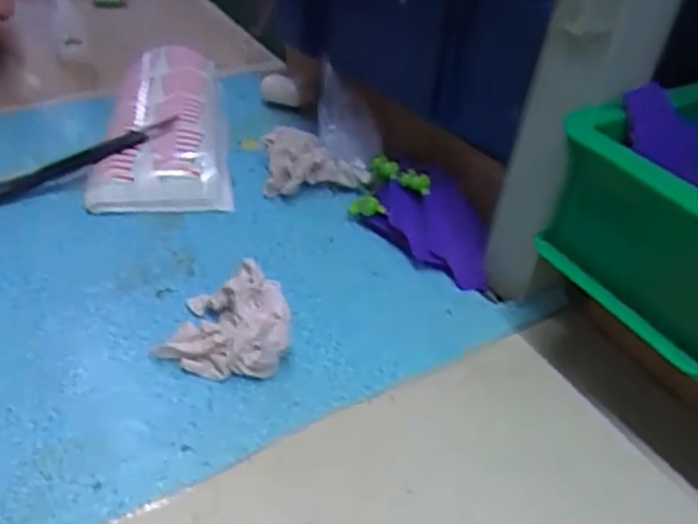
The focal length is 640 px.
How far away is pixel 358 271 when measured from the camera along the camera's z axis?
43.0 centimetres

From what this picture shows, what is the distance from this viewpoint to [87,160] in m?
0.492

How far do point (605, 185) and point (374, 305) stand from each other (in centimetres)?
15.2

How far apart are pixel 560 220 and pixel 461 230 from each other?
3.60 inches

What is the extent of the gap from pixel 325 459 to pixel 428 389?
0.249ft

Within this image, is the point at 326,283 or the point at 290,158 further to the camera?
the point at 290,158

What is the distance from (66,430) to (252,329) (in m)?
0.109

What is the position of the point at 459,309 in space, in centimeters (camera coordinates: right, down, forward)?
(7.0, 3.1, 41.5)

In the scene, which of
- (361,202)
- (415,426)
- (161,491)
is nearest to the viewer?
(161,491)

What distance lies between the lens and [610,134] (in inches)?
12.78

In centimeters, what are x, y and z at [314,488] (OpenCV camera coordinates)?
(-1.7, 10.9, 30.5)

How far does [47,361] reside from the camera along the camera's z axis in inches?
13.93

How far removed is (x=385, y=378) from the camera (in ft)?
1.201

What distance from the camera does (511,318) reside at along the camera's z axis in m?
0.415

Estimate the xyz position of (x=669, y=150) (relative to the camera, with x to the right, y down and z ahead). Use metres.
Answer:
(0.163, -0.057, 0.337)

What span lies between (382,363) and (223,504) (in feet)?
0.396

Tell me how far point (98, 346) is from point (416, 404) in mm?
187

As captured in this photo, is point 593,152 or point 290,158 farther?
point 290,158

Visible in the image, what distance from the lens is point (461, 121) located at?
0.446 metres

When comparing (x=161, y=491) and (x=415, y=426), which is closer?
(x=161, y=491)

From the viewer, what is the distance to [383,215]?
0.467 metres

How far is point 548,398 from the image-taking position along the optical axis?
362mm

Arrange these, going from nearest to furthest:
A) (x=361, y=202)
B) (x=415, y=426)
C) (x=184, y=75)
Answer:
1. (x=415, y=426)
2. (x=361, y=202)
3. (x=184, y=75)
